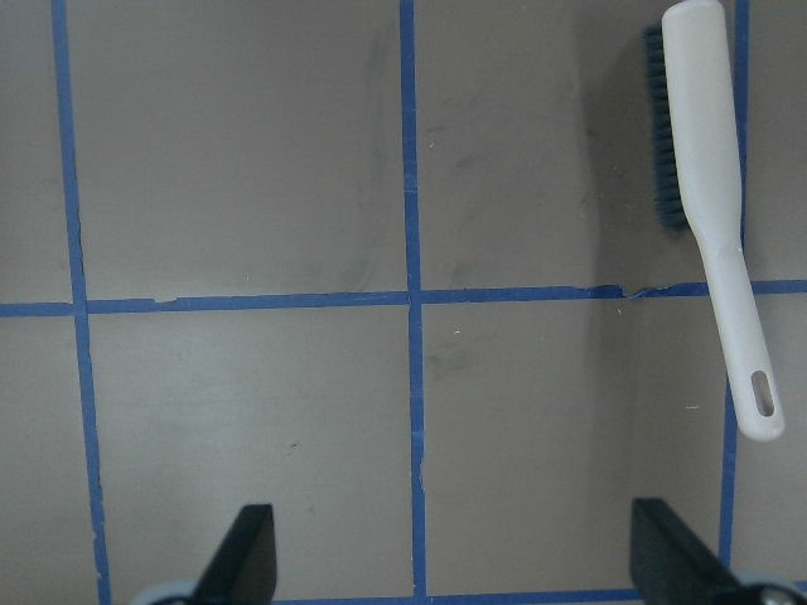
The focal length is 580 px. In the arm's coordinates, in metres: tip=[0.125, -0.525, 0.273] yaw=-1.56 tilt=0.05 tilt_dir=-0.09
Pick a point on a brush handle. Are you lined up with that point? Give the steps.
Brush handle: at (754, 393)
Where the gripper would land: (422, 363)
Error right in the image ≈ 0.199 m
Error up in the image ≈ -0.009 m
Image right, in the arm's axes = (cos(yaw), sin(yaw)) = (cos(-1.56), sin(-1.56)) = (0.011, -1.000)
Image up, in the arm's axes = (-sin(yaw), cos(yaw)) = (1.000, 0.011)
Move = error right × image right + error up × image up = 0.199 × (0.011, -1.000) + (-0.009) × (1.000, 0.011) = (-0.007, -0.199) m
Target = tip + move = (0.125, -0.525) + (-0.007, -0.199) = (0.118, -0.724) m
Distance to move = √((-0.007)² + (-0.199)²) = 0.199 m
Lined up (within 0.02 m)? 0.199 ≥ 0.02, so no
